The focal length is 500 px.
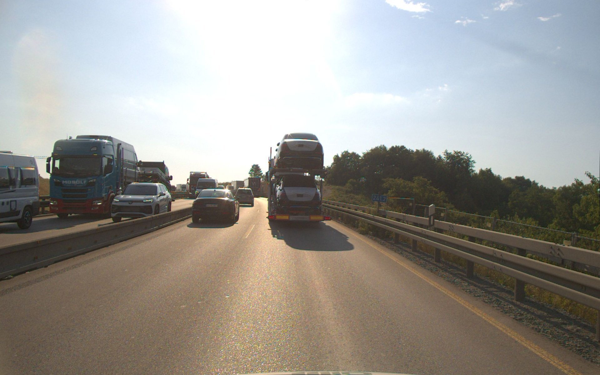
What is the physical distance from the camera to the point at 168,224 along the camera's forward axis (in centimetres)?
1991

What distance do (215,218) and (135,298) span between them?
46.2 feet

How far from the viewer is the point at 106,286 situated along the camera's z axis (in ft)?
25.2

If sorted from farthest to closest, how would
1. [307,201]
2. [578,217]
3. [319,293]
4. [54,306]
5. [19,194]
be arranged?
[578,217], [307,201], [19,194], [319,293], [54,306]

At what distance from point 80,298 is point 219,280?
2.23 meters

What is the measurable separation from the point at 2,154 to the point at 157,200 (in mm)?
6897

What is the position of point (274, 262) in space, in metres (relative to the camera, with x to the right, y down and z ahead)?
(-0.64, 1.58, 10.76)

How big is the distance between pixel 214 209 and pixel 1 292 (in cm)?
1375

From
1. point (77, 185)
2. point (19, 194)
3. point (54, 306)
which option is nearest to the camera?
point (54, 306)

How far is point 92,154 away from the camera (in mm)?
23310

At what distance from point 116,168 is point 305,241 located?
13833 millimetres

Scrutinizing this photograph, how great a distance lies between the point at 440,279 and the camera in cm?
876

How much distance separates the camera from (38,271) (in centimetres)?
912

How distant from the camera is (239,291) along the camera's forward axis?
24.3ft

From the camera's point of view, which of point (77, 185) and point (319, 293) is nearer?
point (319, 293)

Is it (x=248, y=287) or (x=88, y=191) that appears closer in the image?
(x=248, y=287)

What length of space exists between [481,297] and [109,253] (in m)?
8.15

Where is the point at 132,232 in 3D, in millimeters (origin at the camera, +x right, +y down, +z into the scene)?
(-5195, 1371, 15210)

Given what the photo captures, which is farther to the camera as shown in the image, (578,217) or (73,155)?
(73,155)

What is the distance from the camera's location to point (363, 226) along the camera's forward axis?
20.3 meters

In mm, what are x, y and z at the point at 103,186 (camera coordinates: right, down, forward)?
(-9315, 65, 23389)

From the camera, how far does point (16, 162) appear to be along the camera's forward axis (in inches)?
665

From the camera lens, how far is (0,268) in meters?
8.12
